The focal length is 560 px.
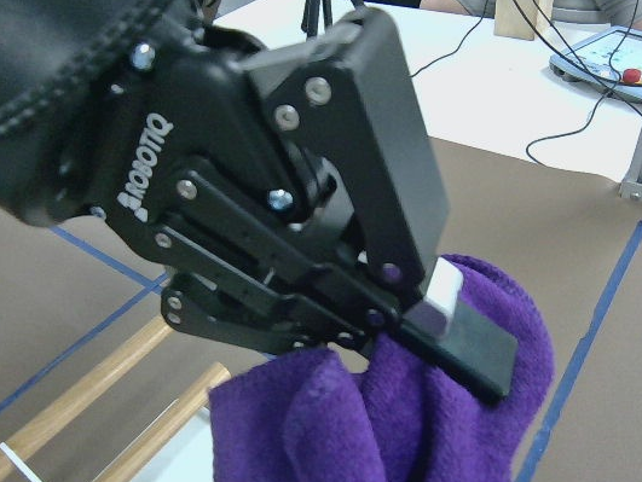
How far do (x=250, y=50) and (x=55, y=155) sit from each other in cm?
5.4

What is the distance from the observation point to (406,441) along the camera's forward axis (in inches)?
5.62

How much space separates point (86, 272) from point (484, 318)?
22.17 inches

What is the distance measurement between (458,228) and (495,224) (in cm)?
4.0

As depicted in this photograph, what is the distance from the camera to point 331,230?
145mm

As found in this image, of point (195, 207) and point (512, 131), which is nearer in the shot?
point (195, 207)

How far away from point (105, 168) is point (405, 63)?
3.32 inches

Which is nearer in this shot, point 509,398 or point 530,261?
point 509,398

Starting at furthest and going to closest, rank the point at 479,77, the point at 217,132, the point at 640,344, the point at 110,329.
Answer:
the point at 479,77 → the point at 110,329 → the point at 640,344 → the point at 217,132

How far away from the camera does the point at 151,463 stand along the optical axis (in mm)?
444

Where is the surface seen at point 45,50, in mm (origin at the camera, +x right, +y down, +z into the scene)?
(-60, -42, 123)

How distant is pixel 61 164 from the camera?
5.57 inches

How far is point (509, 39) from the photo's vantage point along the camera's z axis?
4.004 ft

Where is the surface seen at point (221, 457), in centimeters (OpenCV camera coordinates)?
(-2.7, 5.8, 15.1)

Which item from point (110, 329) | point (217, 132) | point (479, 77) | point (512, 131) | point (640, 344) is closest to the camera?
point (217, 132)

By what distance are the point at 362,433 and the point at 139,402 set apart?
0.41 metres

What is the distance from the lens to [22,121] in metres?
0.13

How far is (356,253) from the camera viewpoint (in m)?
0.15

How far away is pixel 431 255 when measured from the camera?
0.475 ft

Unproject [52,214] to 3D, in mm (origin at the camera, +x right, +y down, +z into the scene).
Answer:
(-72, -7, 151)

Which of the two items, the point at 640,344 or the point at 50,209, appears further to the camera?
the point at 640,344

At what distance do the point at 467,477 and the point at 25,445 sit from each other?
279mm

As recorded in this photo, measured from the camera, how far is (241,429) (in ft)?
0.49
